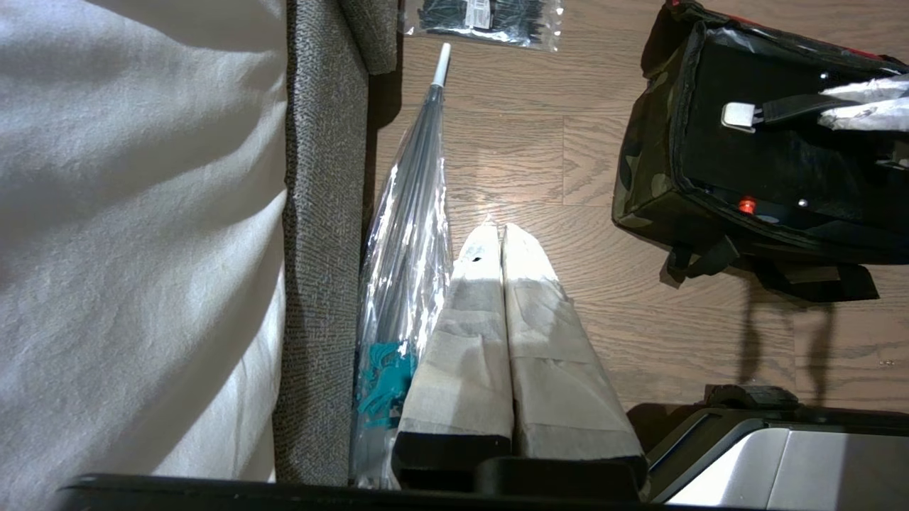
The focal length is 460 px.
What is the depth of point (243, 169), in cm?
25.1
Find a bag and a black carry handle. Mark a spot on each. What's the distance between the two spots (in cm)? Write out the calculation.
Bag: at (771, 196), depth ≈ 48.3 cm
Black carry handle: at (850, 288), depth ≈ 50.9 cm
Gap in the image plane ≈ 14.7 cm
Depth gap = 50.9 - 48.3 = 2.6 cm
Straight-line distance = √(gap in the image plane² + depth gap²) = √(14.7² + 2.6²) = 14.9 cm
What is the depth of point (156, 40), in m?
0.182
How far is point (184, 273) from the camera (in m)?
0.203
